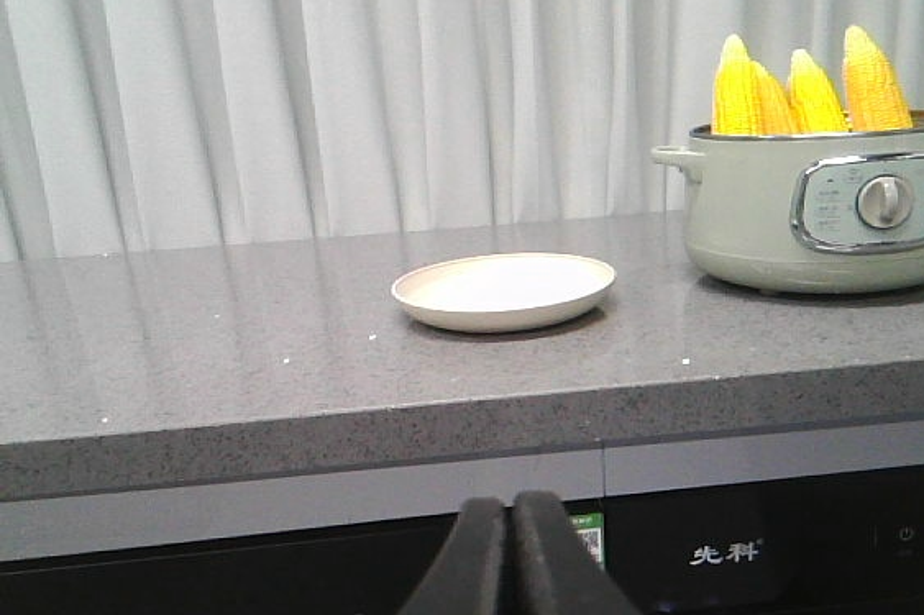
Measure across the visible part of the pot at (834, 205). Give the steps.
Actual size: about 12.5 cm
Opposite edges: (830, 132), (841, 293)
Apparent size = sqrt((841 - 830)^2 + (293 - 132)^2) = 161 px
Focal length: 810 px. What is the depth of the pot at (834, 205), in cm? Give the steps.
Distance = focal length * actual size / apparent size = 810 * 12.5 / 161 = 62.9 cm
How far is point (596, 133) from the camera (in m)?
1.11
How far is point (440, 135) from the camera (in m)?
1.08
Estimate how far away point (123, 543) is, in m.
0.55
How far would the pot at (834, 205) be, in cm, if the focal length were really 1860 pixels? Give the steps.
Distance = focal length * actual size / apparent size = 1860 * 12.5 / 161 = 144.4 cm
